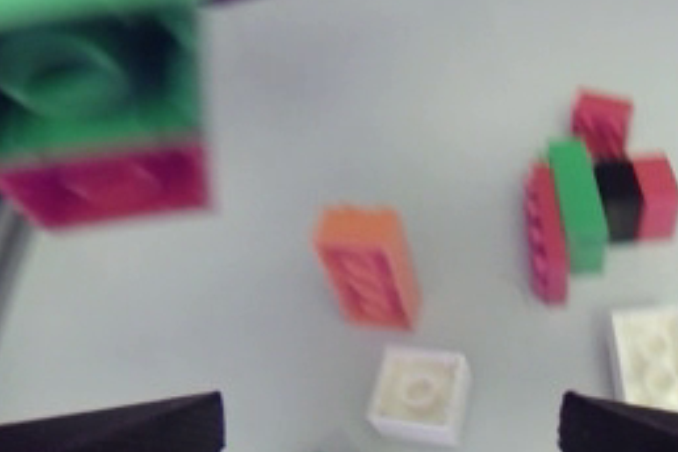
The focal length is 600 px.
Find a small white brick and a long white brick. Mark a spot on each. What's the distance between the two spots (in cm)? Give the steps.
Small white brick: at (419, 395), depth ≈ 23.0 cm
Long white brick: at (660, 353), depth ≈ 21.9 cm
Offset across the image ≈ 9.7 cm
Depth offset = 23.0 - 21.9 = 1.1 cm
Straight-line distance = √(offset across the image² + depth offset²) = √(9.7² + 1.1²) = 9.8 cm
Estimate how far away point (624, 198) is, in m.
0.258
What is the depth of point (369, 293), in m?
0.253
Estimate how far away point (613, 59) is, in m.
0.377
